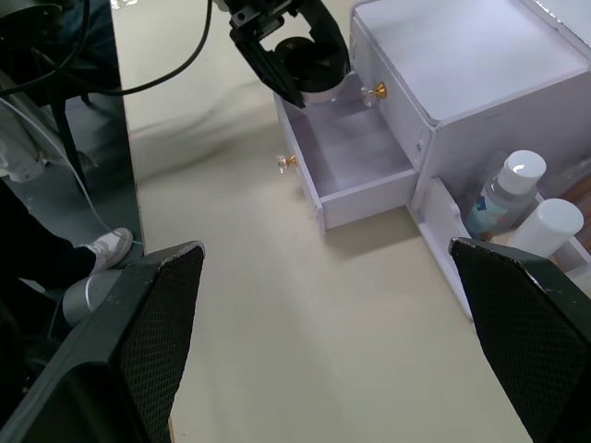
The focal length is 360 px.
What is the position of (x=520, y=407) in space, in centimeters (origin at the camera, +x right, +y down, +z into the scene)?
(4.6, 3.9, 7.4)

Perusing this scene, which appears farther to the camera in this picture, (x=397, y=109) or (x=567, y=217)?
(x=397, y=109)

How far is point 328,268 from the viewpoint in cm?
33.3

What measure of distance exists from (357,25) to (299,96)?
0.288 ft

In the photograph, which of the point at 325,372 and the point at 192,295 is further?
the point at 325,372

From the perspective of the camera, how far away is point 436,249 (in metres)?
0.318

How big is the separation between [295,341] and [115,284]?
0.833 feet

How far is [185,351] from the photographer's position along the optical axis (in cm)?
8.4

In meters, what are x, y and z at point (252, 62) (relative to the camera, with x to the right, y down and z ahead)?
(-0.037, -0.134, 0.308)

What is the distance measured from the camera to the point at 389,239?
34.0cm

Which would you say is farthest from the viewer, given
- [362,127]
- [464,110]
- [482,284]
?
[362,127]

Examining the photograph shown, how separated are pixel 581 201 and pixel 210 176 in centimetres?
34.4

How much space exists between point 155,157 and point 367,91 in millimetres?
258

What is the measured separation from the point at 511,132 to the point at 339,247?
169 millimetres

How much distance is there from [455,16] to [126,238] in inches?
47.36

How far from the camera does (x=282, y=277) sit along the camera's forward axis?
33.4cm

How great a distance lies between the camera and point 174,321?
7.8 cm

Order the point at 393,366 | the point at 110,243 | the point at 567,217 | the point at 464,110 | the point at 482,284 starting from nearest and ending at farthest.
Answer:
the point at 482,284, the point at 567,217, the point at 464,110, the point at 393,366, the point at 110,243

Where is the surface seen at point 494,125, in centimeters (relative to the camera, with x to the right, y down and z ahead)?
(14.5, -6.8, 26.1)

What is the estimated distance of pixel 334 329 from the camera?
30.5 cm

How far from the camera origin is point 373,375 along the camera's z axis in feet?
0.933

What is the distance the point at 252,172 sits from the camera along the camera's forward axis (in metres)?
0.396
